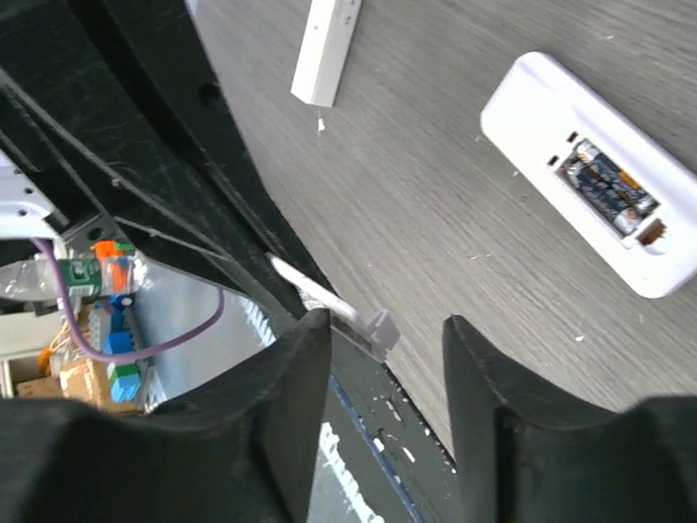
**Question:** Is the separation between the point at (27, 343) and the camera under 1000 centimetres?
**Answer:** yep

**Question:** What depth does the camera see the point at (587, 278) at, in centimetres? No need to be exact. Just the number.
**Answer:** 23

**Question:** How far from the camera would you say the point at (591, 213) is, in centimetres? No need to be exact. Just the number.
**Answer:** 20

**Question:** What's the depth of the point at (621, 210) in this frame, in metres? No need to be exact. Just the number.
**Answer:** 0.19

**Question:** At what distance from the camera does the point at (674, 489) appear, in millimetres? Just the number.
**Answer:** 29

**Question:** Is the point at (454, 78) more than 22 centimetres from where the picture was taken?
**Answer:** yep

